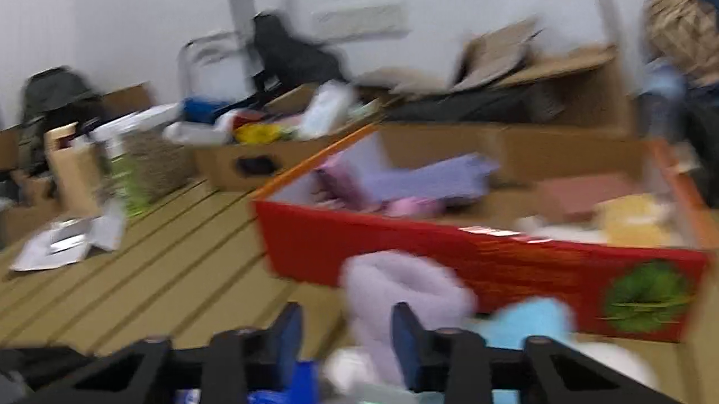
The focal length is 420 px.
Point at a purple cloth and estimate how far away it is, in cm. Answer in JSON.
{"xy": [375, 281], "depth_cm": 22.0}
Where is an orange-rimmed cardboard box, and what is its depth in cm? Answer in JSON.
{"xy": [619, 291], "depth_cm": 20.2}
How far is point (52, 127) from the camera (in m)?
1.213
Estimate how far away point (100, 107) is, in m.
1.331
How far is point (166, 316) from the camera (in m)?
0.312
